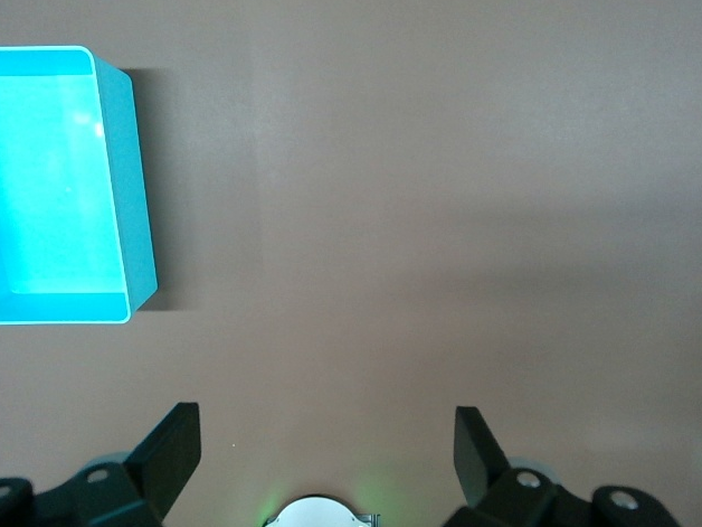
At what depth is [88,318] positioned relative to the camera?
0.55m

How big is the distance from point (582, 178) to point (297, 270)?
41.8 centimetres

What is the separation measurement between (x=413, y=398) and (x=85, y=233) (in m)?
0.54

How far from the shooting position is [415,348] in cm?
65.4

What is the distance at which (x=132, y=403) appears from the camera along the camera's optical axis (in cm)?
68.2

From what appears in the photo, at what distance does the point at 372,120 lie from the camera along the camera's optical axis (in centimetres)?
57.8

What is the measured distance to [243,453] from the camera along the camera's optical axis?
2.299 ft

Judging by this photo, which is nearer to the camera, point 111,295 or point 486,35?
point 486,35

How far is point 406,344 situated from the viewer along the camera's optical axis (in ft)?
2.14

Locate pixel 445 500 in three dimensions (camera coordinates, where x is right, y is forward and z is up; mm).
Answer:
(159, 718, -399)

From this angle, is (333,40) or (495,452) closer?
(495,452)

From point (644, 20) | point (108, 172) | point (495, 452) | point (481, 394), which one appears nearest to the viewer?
point (495, 452)

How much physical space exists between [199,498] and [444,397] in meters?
0.45

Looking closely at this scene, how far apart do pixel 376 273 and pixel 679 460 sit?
59.2 centimetres

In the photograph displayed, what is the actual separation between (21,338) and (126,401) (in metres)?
0.18

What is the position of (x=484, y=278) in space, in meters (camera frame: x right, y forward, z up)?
(0.194, 0.627, -0.021)

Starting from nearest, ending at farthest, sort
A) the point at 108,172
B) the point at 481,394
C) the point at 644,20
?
1. the point at 108,172
2. the point at 644,20
3. the point at 481,394

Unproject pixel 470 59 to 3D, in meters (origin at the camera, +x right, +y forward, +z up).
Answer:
(0.154, 0.559, 0.264)

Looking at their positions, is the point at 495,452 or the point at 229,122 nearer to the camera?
the point at 495,452

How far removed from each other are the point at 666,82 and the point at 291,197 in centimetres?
52.0

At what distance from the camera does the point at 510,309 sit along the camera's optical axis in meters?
0.64

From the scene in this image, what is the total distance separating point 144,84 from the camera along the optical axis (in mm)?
571

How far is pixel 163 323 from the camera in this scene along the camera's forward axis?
65.1 centimetres
